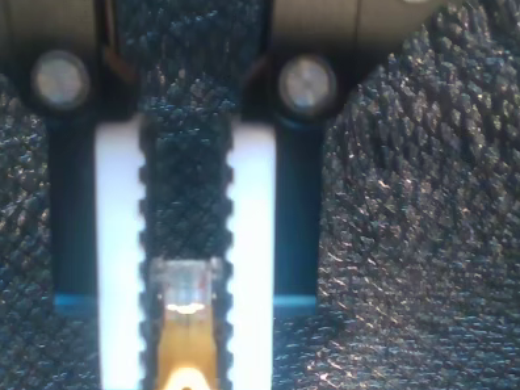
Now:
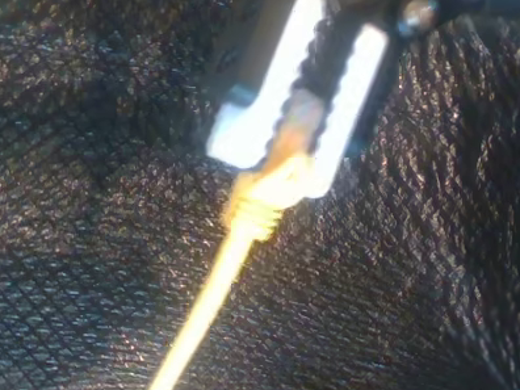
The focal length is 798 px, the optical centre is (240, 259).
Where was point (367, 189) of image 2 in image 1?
[512, 160]
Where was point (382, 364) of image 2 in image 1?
out of view
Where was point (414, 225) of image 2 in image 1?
out of view
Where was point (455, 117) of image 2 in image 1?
out of view
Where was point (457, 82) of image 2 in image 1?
out of view
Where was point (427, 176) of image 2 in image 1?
out of view
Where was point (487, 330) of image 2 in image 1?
out of view
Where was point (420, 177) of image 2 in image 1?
out of view
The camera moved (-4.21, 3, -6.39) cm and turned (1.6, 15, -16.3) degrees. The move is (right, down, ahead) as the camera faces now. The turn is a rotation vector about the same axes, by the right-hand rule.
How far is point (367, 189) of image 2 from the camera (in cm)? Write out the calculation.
In image 1: (512, 160)
Lens distortion: small
Corrected for the turn = (512, 160) rotated by (-1.6, -15, 16.3) degrees = (308, 234)
Parallax in x = 308 - 367 = -59 px
Pixels from centre = 308 - 240 = 68 px
Depth = (focal length * move right - pixels from centre * move ahead) / parallax = (798 * (-4.21) - 68 * (-6.39)) / (-59) = (-3359.58 - (-434.52)) / (-59) = -2925.06 / (-59) = 49.6 cm
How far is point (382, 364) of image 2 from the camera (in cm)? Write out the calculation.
In image 1: out of view, so can't triangulate
Depth by eye ≈ 49.7 cm
